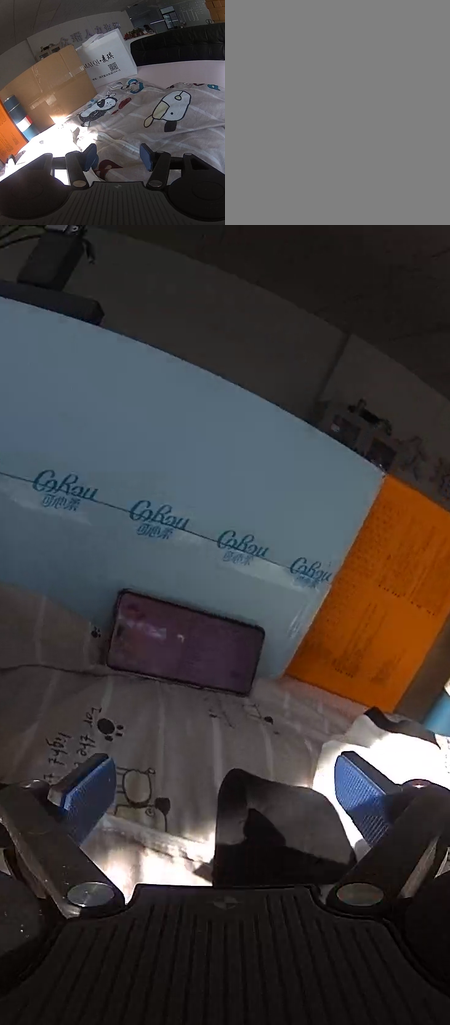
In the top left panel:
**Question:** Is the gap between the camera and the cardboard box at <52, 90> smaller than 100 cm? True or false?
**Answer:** true

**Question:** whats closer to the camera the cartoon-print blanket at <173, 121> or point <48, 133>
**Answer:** the cartoon-print blanket at <173, 121>

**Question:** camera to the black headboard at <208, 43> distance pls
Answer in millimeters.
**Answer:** around 882 mm

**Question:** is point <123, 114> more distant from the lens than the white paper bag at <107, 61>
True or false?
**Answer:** false

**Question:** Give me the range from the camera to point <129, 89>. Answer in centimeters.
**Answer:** around 40.4 cm

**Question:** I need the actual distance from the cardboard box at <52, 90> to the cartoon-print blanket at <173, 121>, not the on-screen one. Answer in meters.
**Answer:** around 0.490 m

